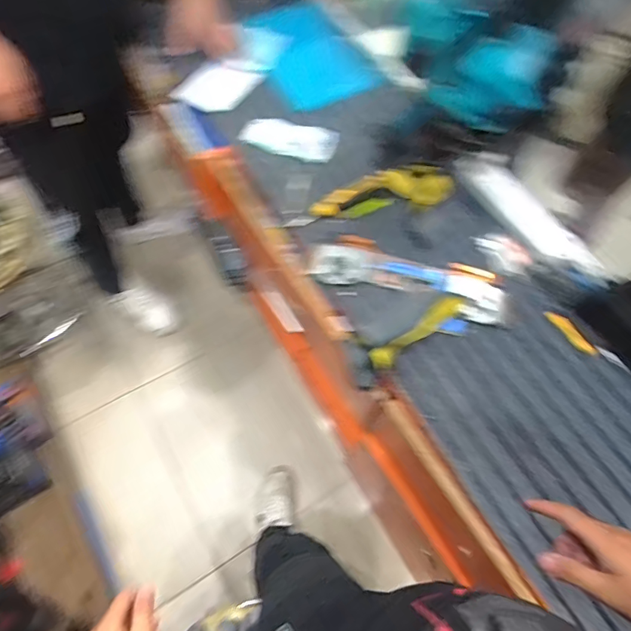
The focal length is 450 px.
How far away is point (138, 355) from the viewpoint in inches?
62.14

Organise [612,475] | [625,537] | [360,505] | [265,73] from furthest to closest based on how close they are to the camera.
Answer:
[360,505] > [265,73] > [612,475] > [625,537]

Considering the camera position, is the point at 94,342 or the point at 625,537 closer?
the point at 625,537

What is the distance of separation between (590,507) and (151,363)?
53.51 inches

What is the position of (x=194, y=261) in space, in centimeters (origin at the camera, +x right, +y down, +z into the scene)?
(-43.4, -19.4, 160.0)

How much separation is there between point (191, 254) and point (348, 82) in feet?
2.716

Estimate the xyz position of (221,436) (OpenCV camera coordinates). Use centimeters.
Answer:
(-31.5, 40.5, 149.3)

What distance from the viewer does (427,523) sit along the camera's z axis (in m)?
0.836

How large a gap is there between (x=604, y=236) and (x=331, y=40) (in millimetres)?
759

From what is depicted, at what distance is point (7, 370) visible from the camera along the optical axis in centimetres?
141.2

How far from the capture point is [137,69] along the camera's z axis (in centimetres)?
118.6

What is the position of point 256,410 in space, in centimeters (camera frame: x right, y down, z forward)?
(-20.8, 33.6, 157.6)

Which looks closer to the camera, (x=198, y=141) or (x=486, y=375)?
(x=486, y=375)

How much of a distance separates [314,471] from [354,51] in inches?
47.09

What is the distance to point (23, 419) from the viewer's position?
1287 millimetres

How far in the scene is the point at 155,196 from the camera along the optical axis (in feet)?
5.432

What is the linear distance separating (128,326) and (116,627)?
1204 mm

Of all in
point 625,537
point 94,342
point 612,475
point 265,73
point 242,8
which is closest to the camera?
point 625,537

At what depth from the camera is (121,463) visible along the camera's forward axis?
135.2 cm

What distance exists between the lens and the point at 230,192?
34.80 inches

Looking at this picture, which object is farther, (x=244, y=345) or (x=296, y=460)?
(x=244, y=345)

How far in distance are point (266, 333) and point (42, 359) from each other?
74.3cm

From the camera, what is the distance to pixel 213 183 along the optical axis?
92.0 cm
